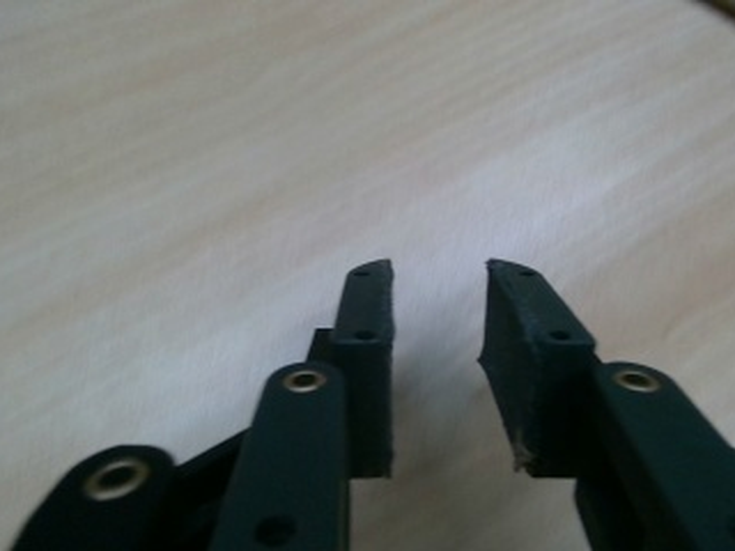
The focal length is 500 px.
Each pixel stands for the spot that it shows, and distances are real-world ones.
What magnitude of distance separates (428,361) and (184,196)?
0.287ft

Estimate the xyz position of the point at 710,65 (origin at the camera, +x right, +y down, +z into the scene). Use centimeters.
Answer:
(11.3, -6.9, 15.8)

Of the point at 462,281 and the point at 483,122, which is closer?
the point at 462,281

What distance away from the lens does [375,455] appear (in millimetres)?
78

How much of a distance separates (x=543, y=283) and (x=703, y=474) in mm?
40

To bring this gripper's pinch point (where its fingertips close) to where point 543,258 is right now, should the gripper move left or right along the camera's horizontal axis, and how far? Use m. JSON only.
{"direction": "right", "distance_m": 0.031}

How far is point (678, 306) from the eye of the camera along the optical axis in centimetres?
11.9

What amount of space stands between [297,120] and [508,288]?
103 millimetres

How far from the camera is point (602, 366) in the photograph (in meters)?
0.070

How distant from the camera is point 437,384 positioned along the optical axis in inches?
4.55

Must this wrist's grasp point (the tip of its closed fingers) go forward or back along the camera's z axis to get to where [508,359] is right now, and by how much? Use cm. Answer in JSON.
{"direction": "back", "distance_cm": 3.0}

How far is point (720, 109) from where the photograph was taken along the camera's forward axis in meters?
0.148

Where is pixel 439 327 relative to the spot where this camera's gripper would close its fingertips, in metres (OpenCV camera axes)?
(0.003, 0.005, 0.010)

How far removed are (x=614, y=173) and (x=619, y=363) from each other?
0.089m

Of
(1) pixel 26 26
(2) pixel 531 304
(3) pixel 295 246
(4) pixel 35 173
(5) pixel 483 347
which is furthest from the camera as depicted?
(1) pixel 26 26

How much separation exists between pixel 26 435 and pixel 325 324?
74 millimetres

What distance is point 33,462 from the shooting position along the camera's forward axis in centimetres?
11.6

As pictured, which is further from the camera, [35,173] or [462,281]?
[35,173]

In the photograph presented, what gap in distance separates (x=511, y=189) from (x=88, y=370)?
121mm

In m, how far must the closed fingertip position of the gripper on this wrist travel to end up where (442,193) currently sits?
0.043

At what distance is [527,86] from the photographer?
160 mm

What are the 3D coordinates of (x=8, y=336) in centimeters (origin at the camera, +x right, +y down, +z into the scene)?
(-9.3, 1.6, 13.3)

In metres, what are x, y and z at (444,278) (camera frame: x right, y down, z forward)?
(0.020, 0.001, 0.129)

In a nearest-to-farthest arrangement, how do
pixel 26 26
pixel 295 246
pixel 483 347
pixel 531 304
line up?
pixel 531 304, pixel 483 347, pixel 295 246, pixel 26 26

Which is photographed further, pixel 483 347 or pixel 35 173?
pixel 35 173

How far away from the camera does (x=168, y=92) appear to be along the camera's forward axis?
0.173m

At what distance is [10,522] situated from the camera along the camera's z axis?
0.111m
